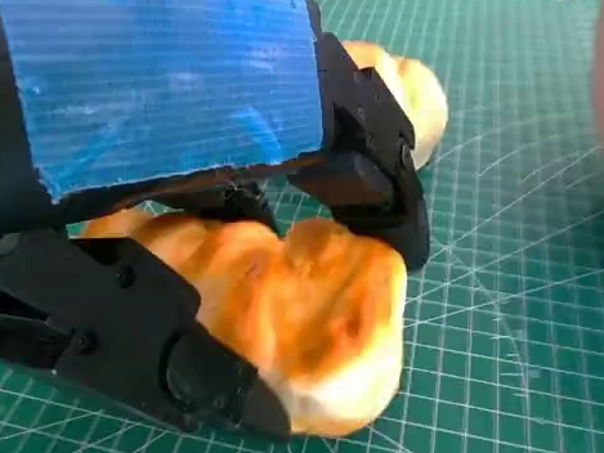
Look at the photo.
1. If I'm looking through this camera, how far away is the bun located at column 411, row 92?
20.9 cm.
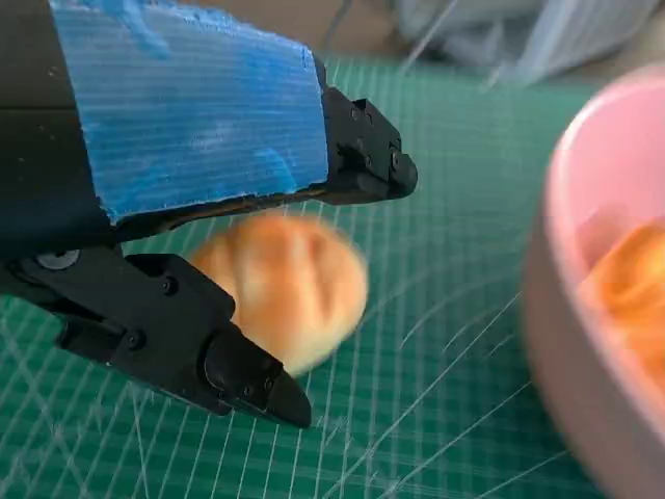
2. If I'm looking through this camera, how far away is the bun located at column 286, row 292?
14.3 cm.
